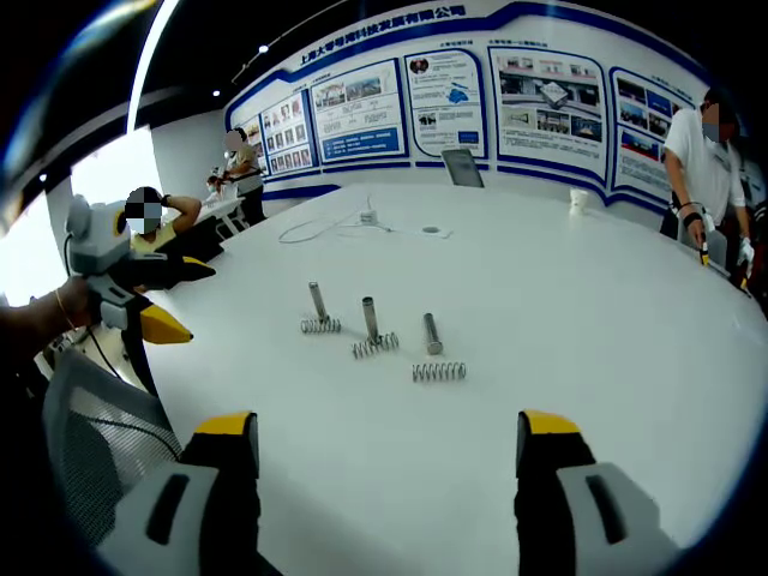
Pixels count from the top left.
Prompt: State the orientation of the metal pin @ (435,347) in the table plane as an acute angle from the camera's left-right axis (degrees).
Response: 88

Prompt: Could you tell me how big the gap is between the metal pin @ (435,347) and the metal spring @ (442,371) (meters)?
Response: 0.017

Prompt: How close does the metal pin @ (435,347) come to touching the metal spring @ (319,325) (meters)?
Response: 0.104

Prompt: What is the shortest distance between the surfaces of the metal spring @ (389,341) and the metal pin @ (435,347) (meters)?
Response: 0.032

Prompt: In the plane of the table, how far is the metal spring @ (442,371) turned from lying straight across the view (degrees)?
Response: 3

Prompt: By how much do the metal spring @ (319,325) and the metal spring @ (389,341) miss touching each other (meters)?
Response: 0.042

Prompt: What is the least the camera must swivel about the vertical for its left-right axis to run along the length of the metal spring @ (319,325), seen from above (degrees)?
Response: 2

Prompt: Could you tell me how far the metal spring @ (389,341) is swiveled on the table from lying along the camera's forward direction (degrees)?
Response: 79

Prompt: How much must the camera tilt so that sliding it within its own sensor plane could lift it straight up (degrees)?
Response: 33

